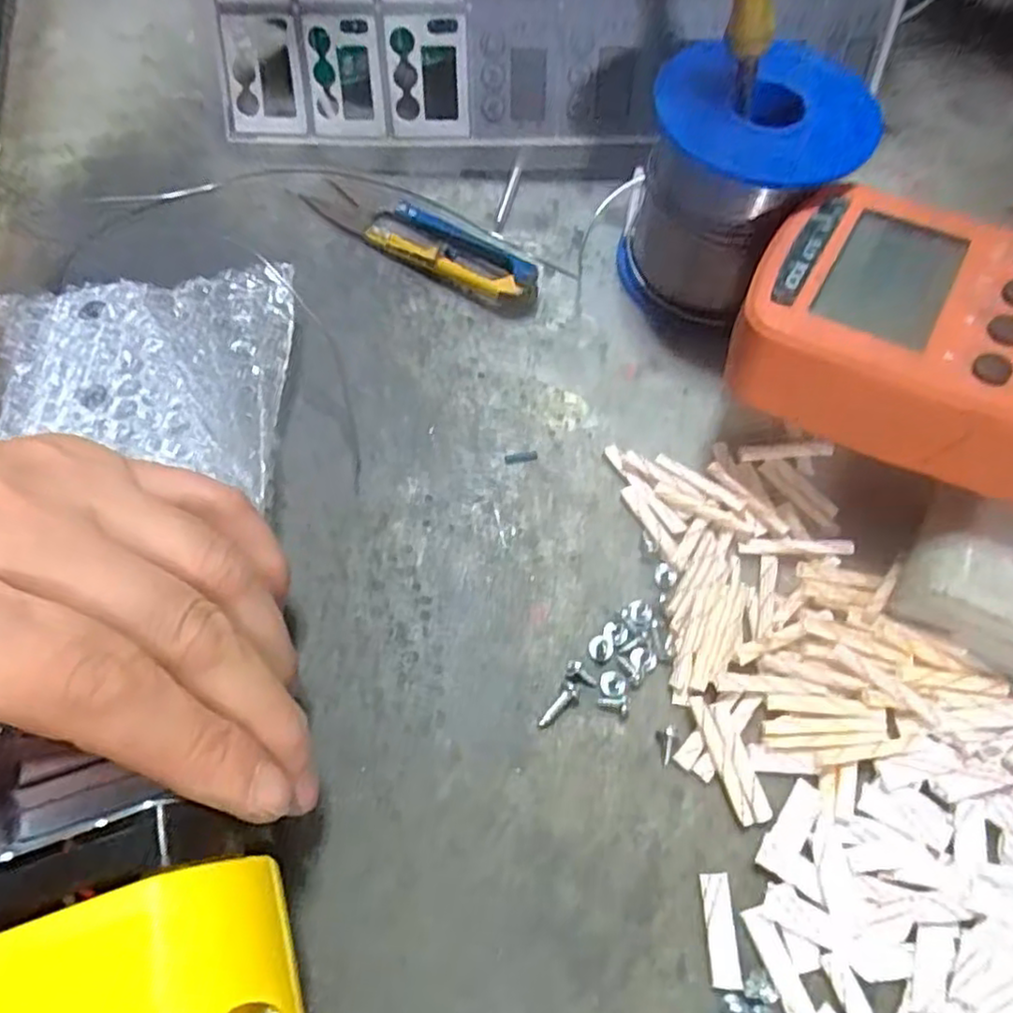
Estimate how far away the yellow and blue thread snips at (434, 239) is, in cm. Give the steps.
Endpoints: (305, 194), (536, 298)
Real size ≈ 9.3 cm
Size in pixels = √((536 - 305)² + (298 - 194)²) = 253 px
Focal length ≈ 690 px
Distance = focal length · real size / size in pixels = 690 · 9.3 / 253 = 25.4 cm
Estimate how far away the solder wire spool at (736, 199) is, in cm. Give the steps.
Endpoints: (722, 40), (722, 324)
Real size ≈ 9.4 cm
Size in pixels = 324 - 40 = 284 px
Distance = focal length · real size / size in pixels = 690 · 9.4 / 284 = 22.8 cm
